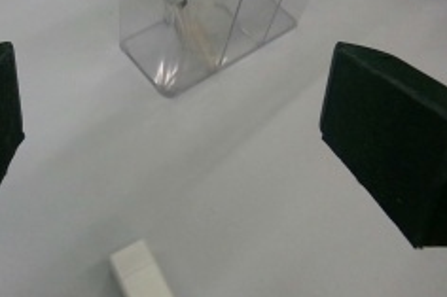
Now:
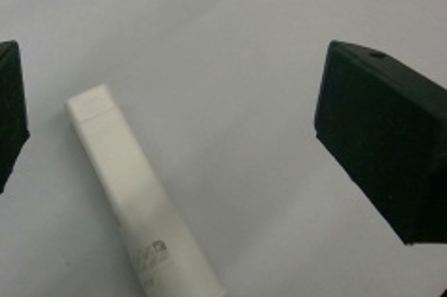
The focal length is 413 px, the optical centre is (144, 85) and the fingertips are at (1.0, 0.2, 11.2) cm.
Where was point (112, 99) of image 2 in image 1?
[150, 254]
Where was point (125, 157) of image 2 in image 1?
out of view
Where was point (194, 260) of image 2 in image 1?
out of view
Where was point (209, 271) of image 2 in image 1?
out of view
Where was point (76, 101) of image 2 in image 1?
[118, 257]
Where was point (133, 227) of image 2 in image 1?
out of view
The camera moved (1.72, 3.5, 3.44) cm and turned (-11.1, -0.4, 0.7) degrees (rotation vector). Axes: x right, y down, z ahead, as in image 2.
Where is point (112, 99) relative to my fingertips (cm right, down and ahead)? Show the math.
In image 1: (150, 254)
Lens distortion: small
Corrected for the turn = (150, 254) rotated by (11.1, 0.4, -0.7) degrees = (154, 166)
Disparity in y = 166 − 99 = 67 px
Pixels from centre = 166 − 85 = 81 px
Depth = (focal length × move down − pixels from centre × move ahead) / disparity = (413 × 3.5 − 81 × 3.44) / 67 = (1445.5 − 278.64) / 67 = 1166.86 / 67 = 17.4 cm
Right of the camera = (x − centre x) × depth / focal length = (112 − 144) × 17.4 / 413 = -1.3 cm
Down from the camera = (y − centre y) × depth / focal length = (99 − 85) × 17.4 / 413 = 0.6 cm
Offset = (right, down, depth) − fingertips = (-1.3, 0.6, 17.4) − (1.0, 0.2, 11.2) = (-2.3, 0.4, 6.2) cm
Between the fingers? no
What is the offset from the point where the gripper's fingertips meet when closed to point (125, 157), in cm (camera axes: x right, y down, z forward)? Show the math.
In image 1: out of view, so can't triangulate
Estimated depth ≈ 15.5 cm
Right of the camera = (x − centre x) × depth / focal length = (125 − 144) × 15.5 / 413 = -0.7 cm
Down from the camera = (y − centre y) × depth / focal length = (157 − 85) × 15.5 / 413 = 2.7 cm
Offset = (right, down, depth) − fingertips = (-0.7, 2.7, 15.5) − (1.0, 0.2, 11.2) = (-1.7, 2.5, 4.3) cm
Between the fingers? no
